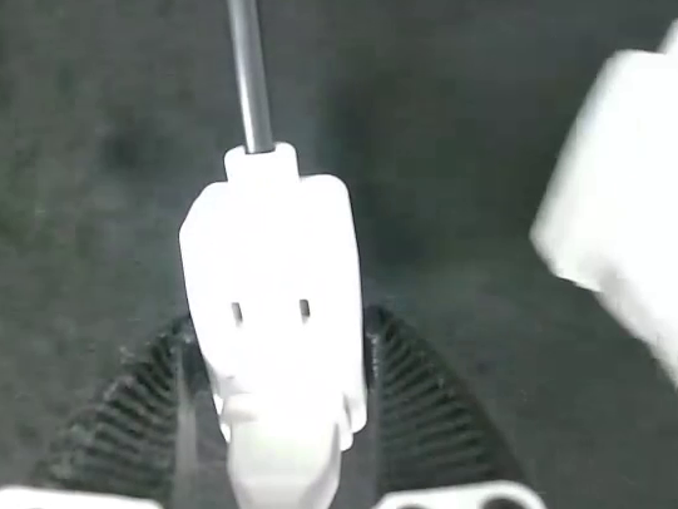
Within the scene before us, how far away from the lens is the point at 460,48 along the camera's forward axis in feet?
0.405

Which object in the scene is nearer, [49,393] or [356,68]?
[356,68]

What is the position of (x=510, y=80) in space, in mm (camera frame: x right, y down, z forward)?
(37, -38, 127)

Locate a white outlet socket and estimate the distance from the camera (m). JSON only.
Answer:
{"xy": [272, 283], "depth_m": 0.109}

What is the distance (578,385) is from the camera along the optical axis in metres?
0.169

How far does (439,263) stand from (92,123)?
9.2cm

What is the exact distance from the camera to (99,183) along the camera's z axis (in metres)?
0.140

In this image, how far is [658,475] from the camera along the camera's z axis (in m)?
0.185

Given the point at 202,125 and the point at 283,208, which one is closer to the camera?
the point at 283,208

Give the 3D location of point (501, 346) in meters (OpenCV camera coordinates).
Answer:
(0.045, 0.026, 0.163)

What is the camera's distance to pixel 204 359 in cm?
11.4

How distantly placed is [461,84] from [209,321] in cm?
7.5

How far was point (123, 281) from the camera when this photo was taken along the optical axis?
0.154m

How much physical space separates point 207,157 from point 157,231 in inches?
1.00

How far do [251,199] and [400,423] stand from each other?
0.048 meters

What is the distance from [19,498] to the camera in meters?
0.075

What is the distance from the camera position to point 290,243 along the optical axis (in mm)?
108

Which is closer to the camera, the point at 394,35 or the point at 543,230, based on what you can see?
the point at 394,35
